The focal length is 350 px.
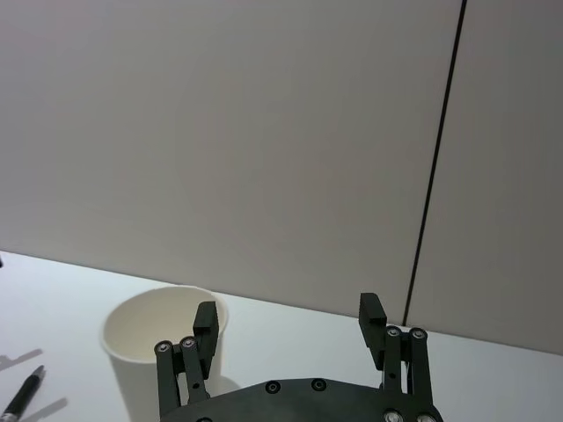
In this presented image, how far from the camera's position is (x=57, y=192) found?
0.497 meters

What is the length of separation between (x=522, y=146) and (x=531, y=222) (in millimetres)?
81

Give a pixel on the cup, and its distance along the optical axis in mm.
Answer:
(142, 344), 273 mm

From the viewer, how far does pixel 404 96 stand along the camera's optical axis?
0.342m

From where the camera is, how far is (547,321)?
38.3 centimetres

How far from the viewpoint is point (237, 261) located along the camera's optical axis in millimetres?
461

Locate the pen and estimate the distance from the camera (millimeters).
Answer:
[21,396], 299 millimeters

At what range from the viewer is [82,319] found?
42.2 centimetres

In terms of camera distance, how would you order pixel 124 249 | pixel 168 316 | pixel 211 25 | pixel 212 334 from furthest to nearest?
pixel 124 249 → pixel 211 25 → pixel 168 316 → pixel 212 334

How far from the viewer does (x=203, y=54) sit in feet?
1.243

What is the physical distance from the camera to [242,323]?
1.413ft

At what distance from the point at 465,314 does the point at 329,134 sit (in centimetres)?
26.6

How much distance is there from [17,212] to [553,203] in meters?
0.705

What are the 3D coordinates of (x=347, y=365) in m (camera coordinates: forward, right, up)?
(0.377, 0.075, -0.169)

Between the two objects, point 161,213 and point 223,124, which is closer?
point 223,124

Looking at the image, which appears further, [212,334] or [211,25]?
[211,25]

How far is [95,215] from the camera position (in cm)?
49.5

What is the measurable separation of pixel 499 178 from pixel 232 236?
0.307m

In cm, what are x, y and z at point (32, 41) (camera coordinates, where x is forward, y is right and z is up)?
(42.7, -30.5, 21.1)
